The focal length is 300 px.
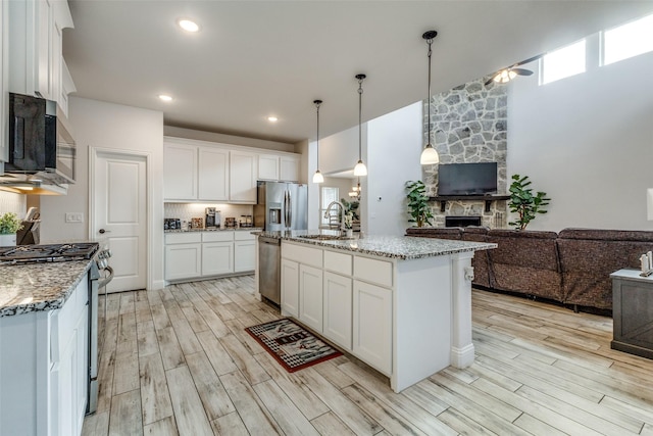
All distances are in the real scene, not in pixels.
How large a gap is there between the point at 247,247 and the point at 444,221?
5191 millimetres

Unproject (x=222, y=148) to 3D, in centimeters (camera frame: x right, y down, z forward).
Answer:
(-181, -121, 521)

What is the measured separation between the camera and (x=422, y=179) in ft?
26.5

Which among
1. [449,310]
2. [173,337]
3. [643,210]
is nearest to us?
[449,310]

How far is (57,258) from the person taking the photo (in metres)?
1.64

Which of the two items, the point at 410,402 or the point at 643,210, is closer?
the point at 410,402

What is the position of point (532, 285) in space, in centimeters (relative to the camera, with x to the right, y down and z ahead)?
(252, 83, 365)

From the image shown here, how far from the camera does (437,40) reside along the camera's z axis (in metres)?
2.58

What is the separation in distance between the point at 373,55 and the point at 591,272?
3.19m

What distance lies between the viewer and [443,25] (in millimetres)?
2367

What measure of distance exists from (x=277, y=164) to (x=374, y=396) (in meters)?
4.66

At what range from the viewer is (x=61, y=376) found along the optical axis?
1.04 meters

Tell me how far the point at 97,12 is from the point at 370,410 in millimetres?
3350

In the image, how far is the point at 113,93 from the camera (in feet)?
12.2

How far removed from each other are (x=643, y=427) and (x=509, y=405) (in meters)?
0.63

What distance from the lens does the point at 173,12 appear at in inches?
87.6

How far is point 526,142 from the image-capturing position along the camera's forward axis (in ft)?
22.7

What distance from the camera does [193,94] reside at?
12.4 feet

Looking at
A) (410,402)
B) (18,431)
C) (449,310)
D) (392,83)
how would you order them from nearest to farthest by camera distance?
(18,431), (410,402), (449,310), (392,83)

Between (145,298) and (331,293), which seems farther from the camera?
(145,298)

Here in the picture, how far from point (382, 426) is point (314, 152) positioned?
5141 millimetres

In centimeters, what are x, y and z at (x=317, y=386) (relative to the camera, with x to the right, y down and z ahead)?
(-6, 112, 199)

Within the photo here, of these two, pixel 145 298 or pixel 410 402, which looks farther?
pixel 145 298
